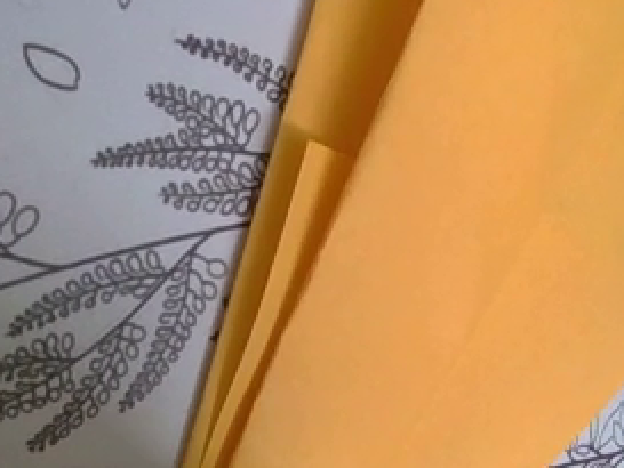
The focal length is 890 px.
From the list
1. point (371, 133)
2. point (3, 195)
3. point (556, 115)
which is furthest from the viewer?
point (556, 115)

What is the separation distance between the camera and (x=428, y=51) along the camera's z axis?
10.1 centimetres

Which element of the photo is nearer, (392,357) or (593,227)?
(392,357)

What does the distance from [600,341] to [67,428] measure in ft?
0.280

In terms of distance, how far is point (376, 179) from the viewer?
9.8 centimetres

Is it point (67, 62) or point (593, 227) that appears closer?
point (67, 62)

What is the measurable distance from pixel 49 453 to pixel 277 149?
0.121ft

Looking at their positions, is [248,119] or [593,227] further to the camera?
[593,227]

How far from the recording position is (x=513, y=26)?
0.358 feet

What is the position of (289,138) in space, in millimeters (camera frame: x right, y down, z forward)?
(-3, -10, 91)

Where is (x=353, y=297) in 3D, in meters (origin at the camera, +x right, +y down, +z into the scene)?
(0.004, 0.007, 0.099)

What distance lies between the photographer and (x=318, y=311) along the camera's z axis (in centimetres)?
9.5

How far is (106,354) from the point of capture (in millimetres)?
80

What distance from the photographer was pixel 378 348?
0.102 m

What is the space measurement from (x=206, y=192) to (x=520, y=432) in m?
0.063

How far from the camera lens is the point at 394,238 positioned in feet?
0.333

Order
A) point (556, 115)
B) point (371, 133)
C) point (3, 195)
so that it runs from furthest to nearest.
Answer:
point (556, 115) → point (371, 133) → point (3, 195)

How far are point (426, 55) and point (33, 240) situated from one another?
4.9 cm

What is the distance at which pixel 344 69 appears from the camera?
95 millimetres

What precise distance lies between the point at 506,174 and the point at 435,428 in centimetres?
3.2

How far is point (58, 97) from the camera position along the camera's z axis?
0.244 ft

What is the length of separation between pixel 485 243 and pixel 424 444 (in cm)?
2.6

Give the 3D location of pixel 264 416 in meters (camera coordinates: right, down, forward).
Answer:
(-0.005, 0.019, 0.092)
